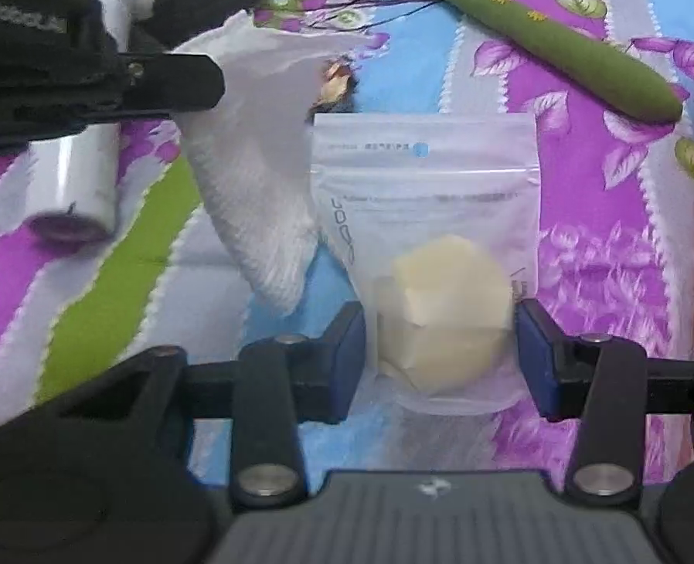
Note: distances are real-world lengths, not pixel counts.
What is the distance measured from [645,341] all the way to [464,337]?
0.330 feet

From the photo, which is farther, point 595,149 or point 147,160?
point 147,160

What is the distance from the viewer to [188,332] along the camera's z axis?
27.4 centimetres

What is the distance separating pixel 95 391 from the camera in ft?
0.291

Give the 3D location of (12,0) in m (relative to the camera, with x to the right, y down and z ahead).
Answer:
(-0.069, -0.051, 0.089)

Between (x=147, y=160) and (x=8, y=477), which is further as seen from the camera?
(x=147, y=160)

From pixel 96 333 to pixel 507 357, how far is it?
0.713 feet

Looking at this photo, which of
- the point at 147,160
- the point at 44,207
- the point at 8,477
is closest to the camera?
the point at 8,477

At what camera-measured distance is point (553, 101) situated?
1.083ft

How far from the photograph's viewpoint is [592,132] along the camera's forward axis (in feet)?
1.015

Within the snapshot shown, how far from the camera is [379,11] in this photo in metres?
0.437

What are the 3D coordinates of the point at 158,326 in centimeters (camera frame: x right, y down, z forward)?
(-9.5, 2.5, 28.0)

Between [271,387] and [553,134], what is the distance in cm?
28.1

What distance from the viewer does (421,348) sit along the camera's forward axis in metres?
0.154

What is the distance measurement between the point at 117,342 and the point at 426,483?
0.246 m

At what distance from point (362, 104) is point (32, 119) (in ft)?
0.915

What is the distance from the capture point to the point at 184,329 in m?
0.277

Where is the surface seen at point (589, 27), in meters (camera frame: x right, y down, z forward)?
(0.176, -0.185, 0.365)

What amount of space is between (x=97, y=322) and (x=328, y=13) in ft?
1.042

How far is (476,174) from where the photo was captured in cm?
17.6

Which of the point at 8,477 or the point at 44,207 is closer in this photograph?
the point at 8,477

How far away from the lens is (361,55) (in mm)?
403

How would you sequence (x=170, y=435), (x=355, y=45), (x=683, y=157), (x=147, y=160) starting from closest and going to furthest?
(x=170, y=435), (x=683, y=157), (x=147, y=160), (x=355, y=45)
